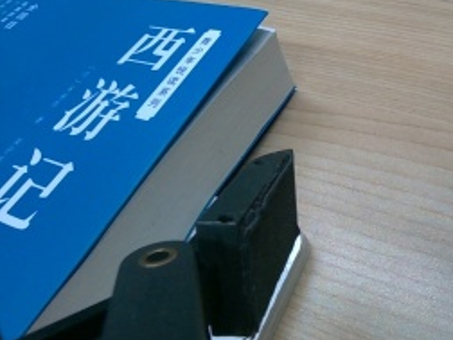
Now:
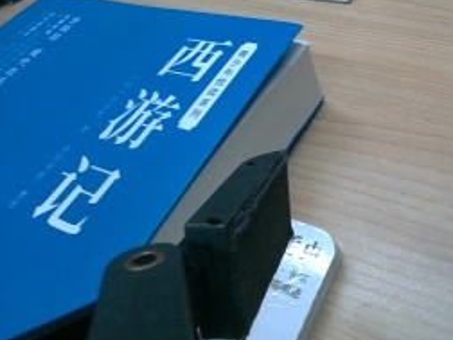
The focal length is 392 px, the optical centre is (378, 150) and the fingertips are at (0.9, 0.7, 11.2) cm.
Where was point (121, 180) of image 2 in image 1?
[74, 172]
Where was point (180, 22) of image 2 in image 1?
[142, 9]
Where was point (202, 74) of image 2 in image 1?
[162, 63]
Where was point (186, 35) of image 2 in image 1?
[148, 22]
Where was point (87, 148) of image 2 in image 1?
[40, 140]
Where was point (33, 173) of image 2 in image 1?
out of view
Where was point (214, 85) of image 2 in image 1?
[175, 74]
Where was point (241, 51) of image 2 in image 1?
[204, 38]
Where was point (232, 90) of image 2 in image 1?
[193, 79]
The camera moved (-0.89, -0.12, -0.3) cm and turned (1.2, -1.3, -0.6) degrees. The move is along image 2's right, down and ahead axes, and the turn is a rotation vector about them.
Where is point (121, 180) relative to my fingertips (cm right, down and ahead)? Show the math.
Match in image 1: (74, 172)
Lens distortion: small
Corrected for the turn = (74, 172) rotated by (-1.2, 1.3, 0.6) degrees = (87, 177)
Parallax in x = 87 - 121 = -34 px
Pixels from centre = 87 - 378 = -291 px
Depth = (focal length * move right - pixels from centre * move ahead) / parallax = (392 * (-0.89) - (-291) * (-0.3)) / (-34) = (-348.88 - 87.3) / (-34) = -436.18 / (-34) = 12.8 cm
Right of the camera = (x - centre x) * depth / focal length = (121 - 378) * 12.8 / 392 = -8.4 cm
Down from the camera = (y - centre y) * depth / focal length = (180 - 150) * 12.8 / 392 = 1.0 cm
From the fingertips = (right, down, depth) - fingertips = (-8.4, 1.0, 12.8) - (0.9, 0.7, 11.2) = (-9.3, 0.3, 1.6) cm
Between the fingers? no
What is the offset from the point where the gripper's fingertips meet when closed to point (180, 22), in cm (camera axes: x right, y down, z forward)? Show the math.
Match in image 1: (142, 9)
Lens distortion: small
Corrected for the turn = (142, 9) rotated by (-1.2, 1.3, 0.6) degrees = (157, 18)
Parallax in x = 157 - 180 = -23 px
Pixels from centre = 157 - 378 = -221 px
Depth = (focal length * move right - pixels from centre * move ahead) / parallax = (392 * (-0.89) - (-221) * (-0.3)) / (-23) = (-348.88 - 66.3) / (-23) = -415.18 / (-23) = 18.1 cm
Right of the camera = (x - centre x) * depth / focal length = (180 - 378) * 18.1 / 392 = -9.1 cm
Down from the camera = (y - centre y) * depth / focal length = (22 - 150) * 18.1 / 392 = -5.9 cm
From the fingertips = (right, down, depth) - fingertips = (-9.1, -5.9, 18.1) - (0.9, 0.7, 11.2) = (-10.0, -6.6, 6.9) cm
Between the fingers? no
